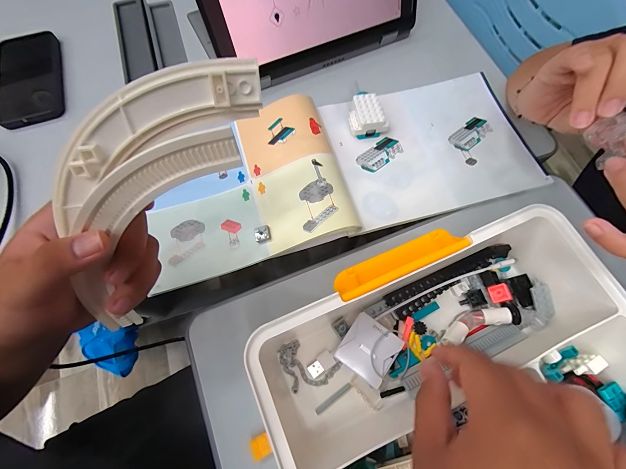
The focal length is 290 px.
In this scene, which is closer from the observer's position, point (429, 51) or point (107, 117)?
point (107, 117)

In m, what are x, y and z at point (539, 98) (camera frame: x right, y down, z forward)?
(0.204, -0.122, 0.263)

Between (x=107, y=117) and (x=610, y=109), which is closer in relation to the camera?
(x=107, y=117)

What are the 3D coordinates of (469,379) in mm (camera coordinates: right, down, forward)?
(85, 79, 158)

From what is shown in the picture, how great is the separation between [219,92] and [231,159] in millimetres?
35

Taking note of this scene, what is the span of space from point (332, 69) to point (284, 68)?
0.080 meters

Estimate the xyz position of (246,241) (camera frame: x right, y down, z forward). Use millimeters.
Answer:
(-74, 7, 322)

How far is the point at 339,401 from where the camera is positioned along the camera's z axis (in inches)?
10.67

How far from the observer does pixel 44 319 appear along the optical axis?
0.608 ft

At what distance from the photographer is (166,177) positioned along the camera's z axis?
0.161 meters

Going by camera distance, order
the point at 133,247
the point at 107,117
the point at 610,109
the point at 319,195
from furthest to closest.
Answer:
the point at 319,195, the point at 610,109, the point at 133,247, the point at 107,117

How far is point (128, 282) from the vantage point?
195 mm

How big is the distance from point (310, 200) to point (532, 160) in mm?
297

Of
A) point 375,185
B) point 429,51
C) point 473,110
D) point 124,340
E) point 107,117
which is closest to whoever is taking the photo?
point 107,117

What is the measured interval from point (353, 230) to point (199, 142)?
0.672 ft

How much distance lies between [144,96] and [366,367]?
26.0cm

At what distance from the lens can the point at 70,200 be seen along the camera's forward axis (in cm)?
16.4

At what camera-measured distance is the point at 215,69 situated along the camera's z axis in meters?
0.135

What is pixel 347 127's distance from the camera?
1.244 feet

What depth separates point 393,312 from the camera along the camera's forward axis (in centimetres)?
29.5

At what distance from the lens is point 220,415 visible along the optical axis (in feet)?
0.904

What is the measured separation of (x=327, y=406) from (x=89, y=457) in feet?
0.889

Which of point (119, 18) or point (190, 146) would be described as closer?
point (190, 146)
